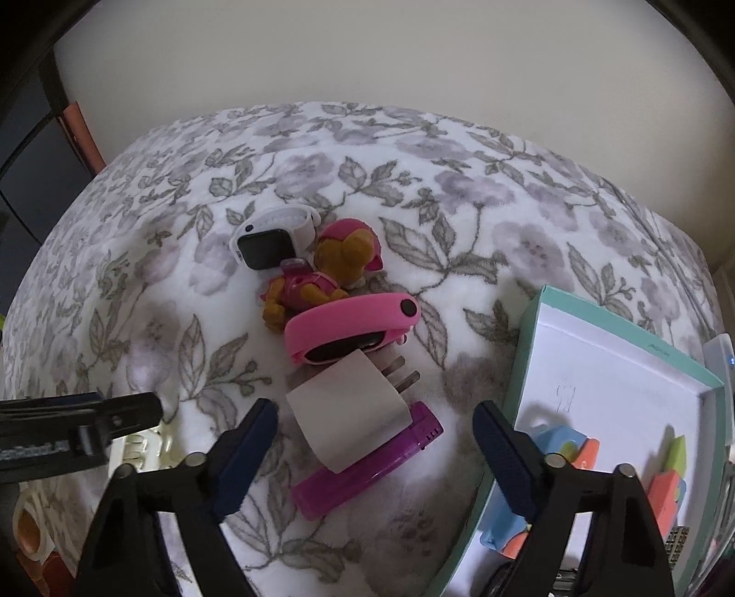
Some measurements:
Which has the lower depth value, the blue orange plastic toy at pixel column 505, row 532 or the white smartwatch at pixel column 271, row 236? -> blue orange plastic toy
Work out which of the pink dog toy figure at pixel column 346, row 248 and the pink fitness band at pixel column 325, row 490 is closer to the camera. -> pink fitness band
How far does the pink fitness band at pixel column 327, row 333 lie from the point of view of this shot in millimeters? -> 110
